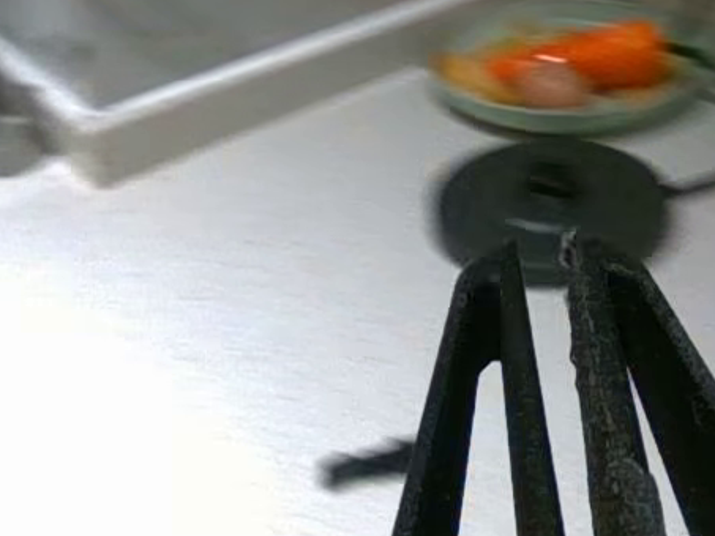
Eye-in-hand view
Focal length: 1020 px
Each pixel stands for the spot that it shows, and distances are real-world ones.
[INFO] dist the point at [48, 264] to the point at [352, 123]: 22.0 centimetres
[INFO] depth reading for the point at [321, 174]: 65.2 centimetres
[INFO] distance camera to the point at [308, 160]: 66.8 centimetres
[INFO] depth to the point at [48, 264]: 60.4 centimetres
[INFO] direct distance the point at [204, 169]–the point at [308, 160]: 6.7 centimetres
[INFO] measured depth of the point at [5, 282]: 59.3 centimetres
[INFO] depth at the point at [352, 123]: 70.2 centimetres
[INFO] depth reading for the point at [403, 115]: 70.4 centimetres
